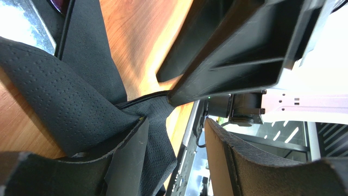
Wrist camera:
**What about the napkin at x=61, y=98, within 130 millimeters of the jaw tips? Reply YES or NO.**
YES

